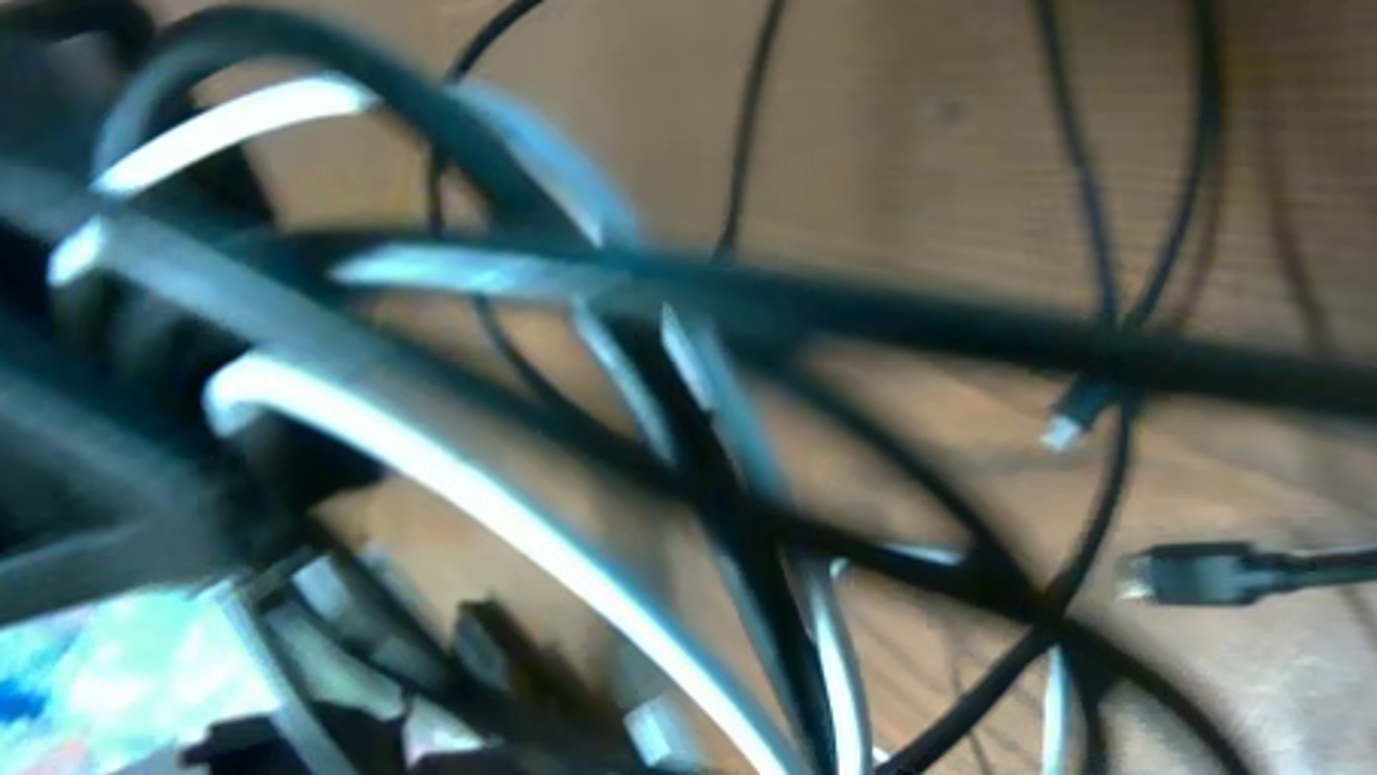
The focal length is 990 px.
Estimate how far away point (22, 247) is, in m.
0.103
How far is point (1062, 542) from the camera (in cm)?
26.5
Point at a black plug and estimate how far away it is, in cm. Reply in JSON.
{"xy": [1190, 575], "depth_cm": 22.9}
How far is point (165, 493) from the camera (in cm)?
9.4
